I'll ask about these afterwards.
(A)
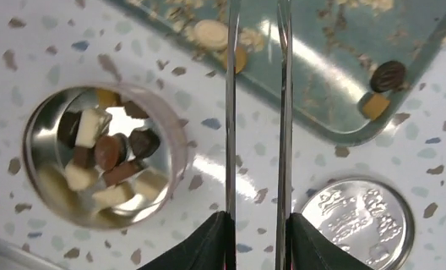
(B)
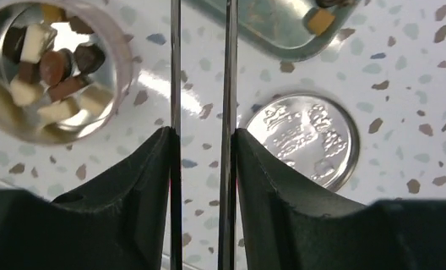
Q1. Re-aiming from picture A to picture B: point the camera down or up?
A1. Down.

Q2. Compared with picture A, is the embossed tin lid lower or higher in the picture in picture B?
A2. Higher.

